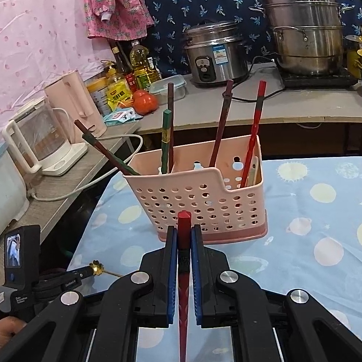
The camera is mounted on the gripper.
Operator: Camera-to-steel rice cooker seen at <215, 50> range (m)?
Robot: Approximately 0.738 m.
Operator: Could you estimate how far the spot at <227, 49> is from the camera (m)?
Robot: Approximately 0.736 m.
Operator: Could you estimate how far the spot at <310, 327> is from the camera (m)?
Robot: Approximately 0.050 m.
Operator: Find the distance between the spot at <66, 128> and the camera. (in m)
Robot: Approximately 0.648 m.
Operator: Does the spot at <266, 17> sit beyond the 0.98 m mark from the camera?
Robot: No.
